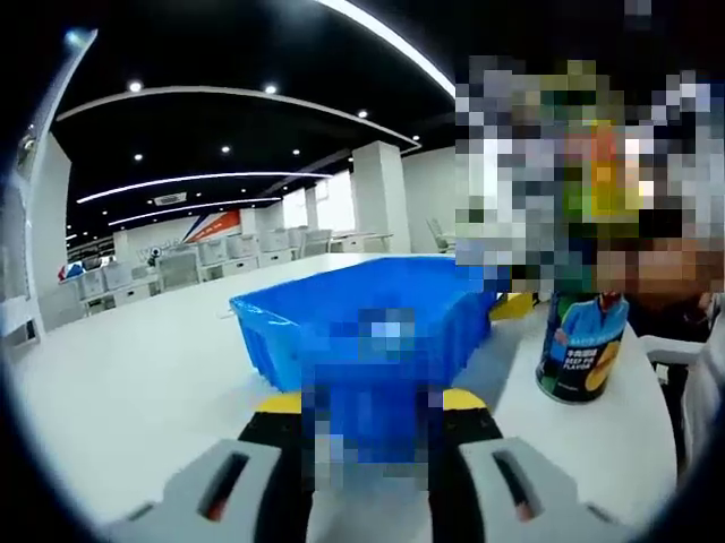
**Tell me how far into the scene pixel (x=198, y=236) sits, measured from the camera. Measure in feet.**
Roughly 19.6 ft from the viewpoint.

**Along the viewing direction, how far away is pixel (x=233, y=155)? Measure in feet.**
Maybe 12.2 ft.

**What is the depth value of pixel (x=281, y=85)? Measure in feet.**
Close to 7.1 ft.

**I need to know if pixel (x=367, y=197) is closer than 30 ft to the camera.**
Yes

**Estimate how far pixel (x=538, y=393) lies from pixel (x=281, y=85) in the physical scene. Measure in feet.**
roughly 11.4 ft

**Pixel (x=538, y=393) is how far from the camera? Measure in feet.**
0.4 ft or so.

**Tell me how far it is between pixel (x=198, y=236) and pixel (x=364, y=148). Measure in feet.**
It's about 18.5 ft.

